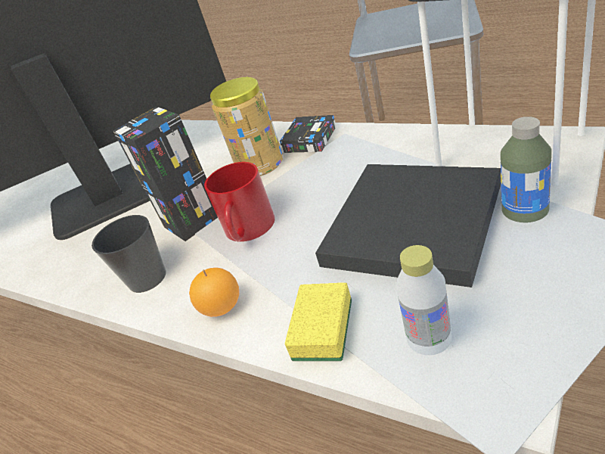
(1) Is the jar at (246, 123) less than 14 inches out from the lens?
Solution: no
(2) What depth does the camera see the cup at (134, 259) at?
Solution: 28.1 inches
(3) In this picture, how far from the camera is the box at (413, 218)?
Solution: 27.1 inches
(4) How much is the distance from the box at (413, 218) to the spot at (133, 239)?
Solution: 16.0 inches
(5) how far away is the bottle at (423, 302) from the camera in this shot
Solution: 19.8 inches
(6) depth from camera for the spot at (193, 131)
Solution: 45.4 inches
